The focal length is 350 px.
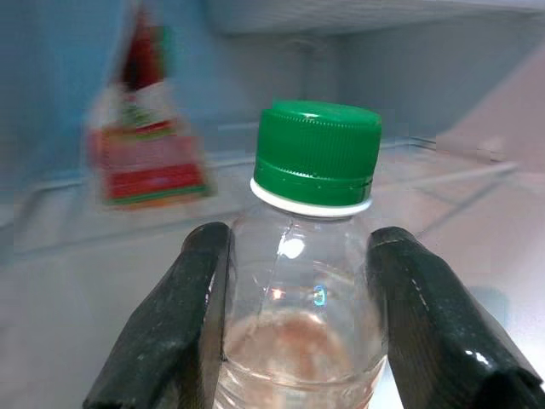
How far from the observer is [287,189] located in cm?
7.6

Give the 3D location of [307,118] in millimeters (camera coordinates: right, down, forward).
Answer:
(6, -17, 69)

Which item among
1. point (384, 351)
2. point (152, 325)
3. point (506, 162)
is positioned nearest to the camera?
point (152, 325)

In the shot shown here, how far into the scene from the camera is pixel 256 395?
92 millimetres

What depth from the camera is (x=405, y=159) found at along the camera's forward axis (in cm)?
29.6

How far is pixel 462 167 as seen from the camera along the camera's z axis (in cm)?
28.1

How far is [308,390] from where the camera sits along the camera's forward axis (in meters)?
0.090

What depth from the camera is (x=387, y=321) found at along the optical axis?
87 mm

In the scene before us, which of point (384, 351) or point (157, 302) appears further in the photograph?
point (384, 351)

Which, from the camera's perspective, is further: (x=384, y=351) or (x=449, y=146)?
(x=449, y=146)

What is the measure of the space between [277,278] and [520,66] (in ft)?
0.821

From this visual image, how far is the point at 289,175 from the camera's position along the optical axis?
2.96 inches

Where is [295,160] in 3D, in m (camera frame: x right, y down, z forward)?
(0.004, -0.009, 0.074)

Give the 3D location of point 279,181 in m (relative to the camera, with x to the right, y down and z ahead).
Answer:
(0.001, -0.005, 0.077)

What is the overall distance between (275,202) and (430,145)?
0.267 meters

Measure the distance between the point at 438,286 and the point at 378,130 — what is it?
3.5 centimetres

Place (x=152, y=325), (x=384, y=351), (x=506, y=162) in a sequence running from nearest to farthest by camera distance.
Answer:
1. (x=152, y=325)
2. (x=384, y=351)
3. (x=506, y=162)

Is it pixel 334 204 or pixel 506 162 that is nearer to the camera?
pixel 334 204

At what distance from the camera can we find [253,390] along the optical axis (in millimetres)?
92

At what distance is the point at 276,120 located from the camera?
7.3cm

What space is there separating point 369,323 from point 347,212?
1.18 inches
